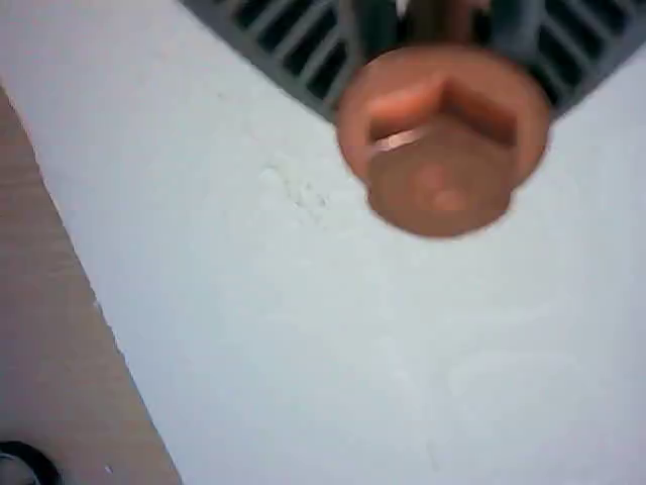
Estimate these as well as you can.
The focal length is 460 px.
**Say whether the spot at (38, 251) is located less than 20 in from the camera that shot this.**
Yes.

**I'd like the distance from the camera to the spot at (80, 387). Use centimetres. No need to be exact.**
The camera is 21 cm from the spot at (80, 387).

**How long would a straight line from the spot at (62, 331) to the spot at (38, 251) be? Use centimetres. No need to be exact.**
Best guess: 4 cm.

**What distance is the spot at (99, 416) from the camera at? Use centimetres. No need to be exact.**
About 21 cm from the camera.

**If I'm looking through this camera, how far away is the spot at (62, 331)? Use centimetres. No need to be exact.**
Around 21 cm.

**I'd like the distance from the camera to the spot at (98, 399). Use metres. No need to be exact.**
Its depth is about 0.21 m.

